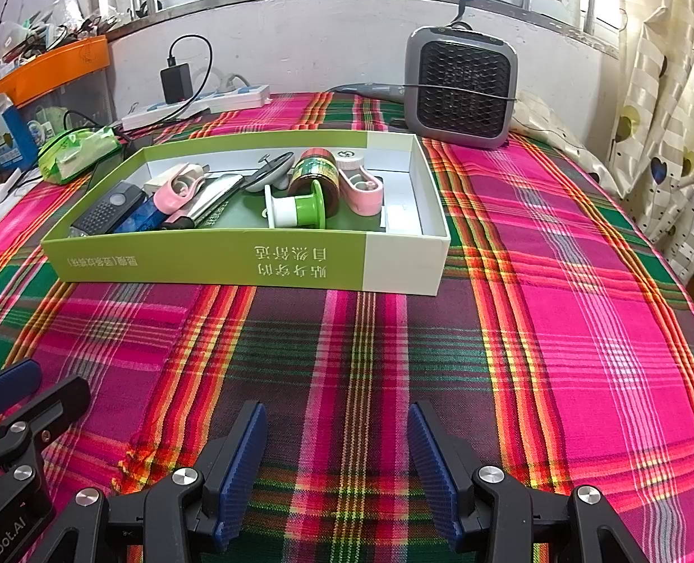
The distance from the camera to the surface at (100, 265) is 16.3 cm.
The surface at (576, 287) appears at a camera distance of 17.8 cm.
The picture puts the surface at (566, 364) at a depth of 13.7 cm.
